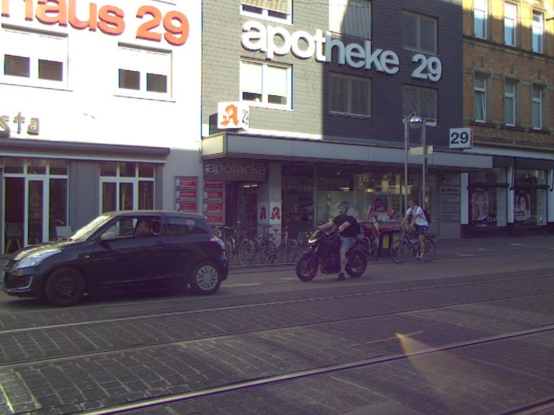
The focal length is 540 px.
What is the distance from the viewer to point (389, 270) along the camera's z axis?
12.8 meters

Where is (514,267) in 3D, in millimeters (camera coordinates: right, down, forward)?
(5257, 1273, 12419)

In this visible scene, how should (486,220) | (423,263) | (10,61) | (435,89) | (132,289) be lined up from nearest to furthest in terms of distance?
(132,289), (423,263), (10,61), (435,89), (486,220)

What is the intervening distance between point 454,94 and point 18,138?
18.6m

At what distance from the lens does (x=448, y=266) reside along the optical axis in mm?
13683

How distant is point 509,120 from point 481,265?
53.9ft

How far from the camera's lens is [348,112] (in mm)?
21322

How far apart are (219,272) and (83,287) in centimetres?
242

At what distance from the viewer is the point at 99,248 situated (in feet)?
27.9

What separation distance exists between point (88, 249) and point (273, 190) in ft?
37.9

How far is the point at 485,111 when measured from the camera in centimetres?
2640

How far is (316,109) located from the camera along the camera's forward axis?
67.1ft

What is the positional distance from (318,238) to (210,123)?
7.69 metres

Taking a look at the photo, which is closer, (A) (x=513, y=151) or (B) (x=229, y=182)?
(B) (x=229, y=182)

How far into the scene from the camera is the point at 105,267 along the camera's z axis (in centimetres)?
849

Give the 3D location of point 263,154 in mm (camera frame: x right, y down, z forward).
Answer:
(-480, -1745, 18652)

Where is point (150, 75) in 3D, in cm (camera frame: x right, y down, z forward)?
(-491, -490, 2056)

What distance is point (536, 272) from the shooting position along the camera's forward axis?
11757mm

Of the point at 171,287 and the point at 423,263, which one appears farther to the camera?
the point at 423,263

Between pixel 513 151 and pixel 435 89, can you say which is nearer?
pixel 435 89

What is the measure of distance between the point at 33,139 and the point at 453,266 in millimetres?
11578

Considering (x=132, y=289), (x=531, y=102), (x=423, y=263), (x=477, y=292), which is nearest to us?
(x=477, y=292)

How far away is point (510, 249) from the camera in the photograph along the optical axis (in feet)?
64.0
